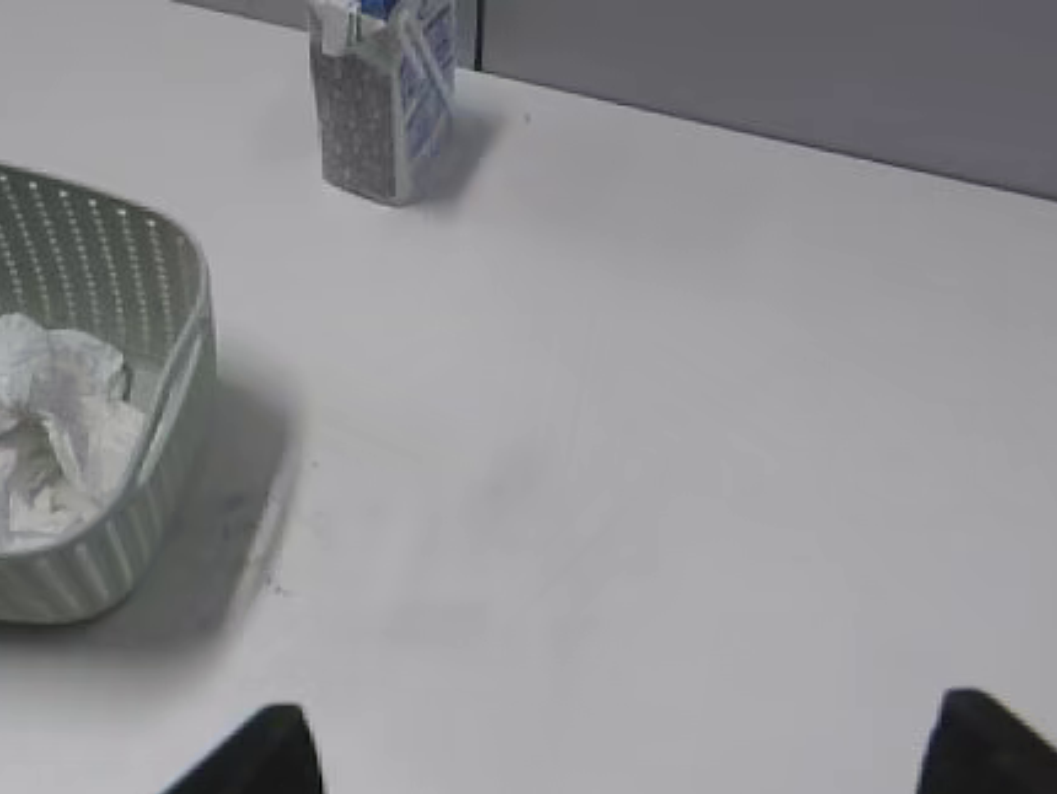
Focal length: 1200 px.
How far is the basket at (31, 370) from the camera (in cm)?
41.9
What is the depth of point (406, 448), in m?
0.494
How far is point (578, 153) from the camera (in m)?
0.580
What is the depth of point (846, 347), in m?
0.546
